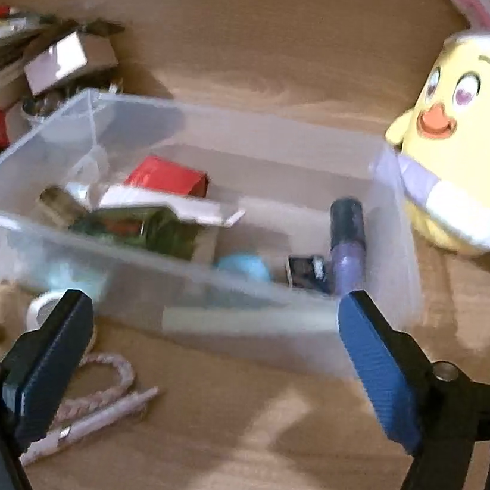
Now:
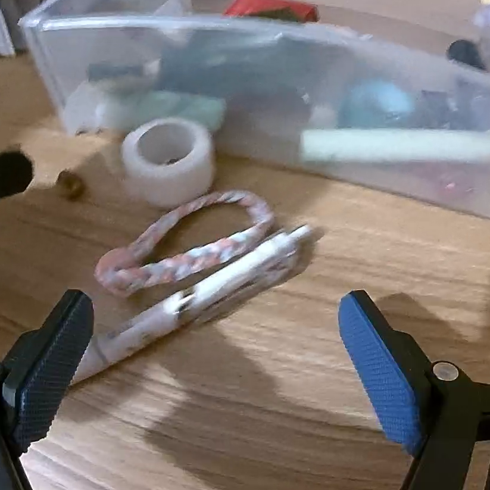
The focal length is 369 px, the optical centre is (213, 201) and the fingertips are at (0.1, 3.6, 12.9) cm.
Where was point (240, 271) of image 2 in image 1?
[103, 417]
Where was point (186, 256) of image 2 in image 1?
[64, 405]
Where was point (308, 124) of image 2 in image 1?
[175, 296]
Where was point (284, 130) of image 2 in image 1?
[155, 301]
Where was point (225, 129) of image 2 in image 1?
[108, 298]
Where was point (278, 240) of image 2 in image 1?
[132, 398]
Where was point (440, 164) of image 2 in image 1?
[279, 338]
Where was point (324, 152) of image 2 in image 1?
[180, 326]
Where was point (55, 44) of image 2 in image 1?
out of view
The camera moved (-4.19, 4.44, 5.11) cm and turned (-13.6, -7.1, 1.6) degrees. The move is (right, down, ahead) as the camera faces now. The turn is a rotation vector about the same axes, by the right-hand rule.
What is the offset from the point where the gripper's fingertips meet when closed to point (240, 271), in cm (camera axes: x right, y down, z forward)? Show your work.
In image 1: (103, 417)
Lens distortion: too large to triangulate
Estimated depth ≈ 13.3 cm
Right of the camera = (x − centre x) × depth ÷ focal length = (240 − 213) × 13.3 ÷ 369 = 1.0 cm
Down from the camera = (y − centre y) × depth ÷ focal length = (271 − 201) × 13.3 ÷ 369 = 2.5 cm
From the fingertips = (right, down, depth) − fingertips = (1.0, 2.5, 13.3) − (0.1, 3.6, 12.9) = (0.9, -1.1, 0.4) cm
Is that point where the fingertips would close? maybe
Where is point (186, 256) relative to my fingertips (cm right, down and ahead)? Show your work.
In image 1: (64, 405)
Lens distortion: too large to triangulate
Estimated depth ≈ 12.9 cm
Right of the camera = (x − centre x) × depth ÷ focal length = (186 − 213) × 12.9 ÷ 369 = -0.9 cm
Down from the camera = (y − centre y) × depth ÷ focal length = (256 − 201) × 12.9 ÷ 369 = 1.9 cm
From the fingertips = (right, down, depth) − fingertips = (-0.9, 1.9, 12.9) − (0.1, 3.6, 12.9) = (-1.0, -1.7, 0.0) cm
Is that point where the fingertips would close? maybe
